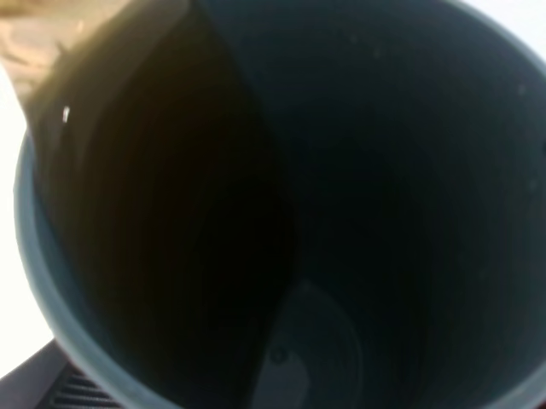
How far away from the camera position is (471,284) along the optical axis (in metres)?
0.11

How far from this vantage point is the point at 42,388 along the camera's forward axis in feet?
0.26

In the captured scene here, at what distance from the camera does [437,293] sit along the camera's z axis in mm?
127

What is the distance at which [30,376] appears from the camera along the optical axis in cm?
8.2

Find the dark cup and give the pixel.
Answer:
(341,170)
